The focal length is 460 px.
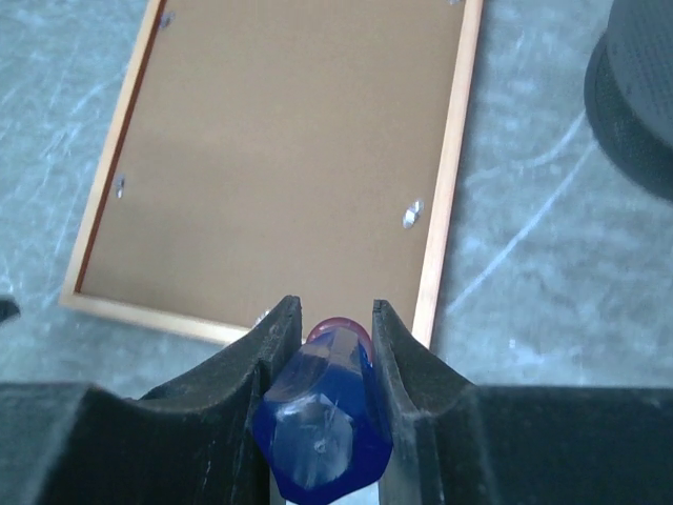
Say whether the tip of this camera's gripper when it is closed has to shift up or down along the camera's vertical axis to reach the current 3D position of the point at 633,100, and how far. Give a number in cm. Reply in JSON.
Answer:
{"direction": "up", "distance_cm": 11.3}

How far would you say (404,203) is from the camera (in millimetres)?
360

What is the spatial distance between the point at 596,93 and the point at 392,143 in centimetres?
16.2

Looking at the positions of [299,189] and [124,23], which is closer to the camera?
[299,189]

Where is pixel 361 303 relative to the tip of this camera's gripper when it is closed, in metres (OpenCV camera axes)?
(0.019, 0.021, 0.202)

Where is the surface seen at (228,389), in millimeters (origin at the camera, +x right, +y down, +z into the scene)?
(-18, 22, 75)

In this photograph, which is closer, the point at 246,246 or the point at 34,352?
the point at 246,246

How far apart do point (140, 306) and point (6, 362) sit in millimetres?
163

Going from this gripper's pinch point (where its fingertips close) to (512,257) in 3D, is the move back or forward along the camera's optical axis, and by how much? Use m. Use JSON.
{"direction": "forward", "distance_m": 0.188}

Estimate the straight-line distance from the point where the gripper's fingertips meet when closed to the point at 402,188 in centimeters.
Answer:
23.0

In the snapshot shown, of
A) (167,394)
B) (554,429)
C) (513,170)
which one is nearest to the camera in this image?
(554,429)

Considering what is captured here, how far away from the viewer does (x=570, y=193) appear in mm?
336

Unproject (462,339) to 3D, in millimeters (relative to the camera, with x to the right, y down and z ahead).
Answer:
(94, 64, 335)

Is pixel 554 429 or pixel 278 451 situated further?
pixel 278 451

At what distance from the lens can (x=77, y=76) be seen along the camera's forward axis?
1.654 ft

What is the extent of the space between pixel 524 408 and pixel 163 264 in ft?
1.342

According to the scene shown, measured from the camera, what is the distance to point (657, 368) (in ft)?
0.972

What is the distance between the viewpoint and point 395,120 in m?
0.379

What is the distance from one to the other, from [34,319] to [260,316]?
0.243 meters

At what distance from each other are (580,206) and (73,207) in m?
0.466

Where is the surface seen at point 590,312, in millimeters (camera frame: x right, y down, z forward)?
(180, 43, 315)

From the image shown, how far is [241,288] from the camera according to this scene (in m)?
0.381

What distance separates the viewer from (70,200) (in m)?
0.468

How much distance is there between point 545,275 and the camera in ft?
1.078

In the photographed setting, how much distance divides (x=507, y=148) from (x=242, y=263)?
0.235 metres

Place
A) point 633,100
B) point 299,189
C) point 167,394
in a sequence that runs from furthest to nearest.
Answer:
point 299,189 → point 633,100 → point 167,394

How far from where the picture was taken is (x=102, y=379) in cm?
41.3
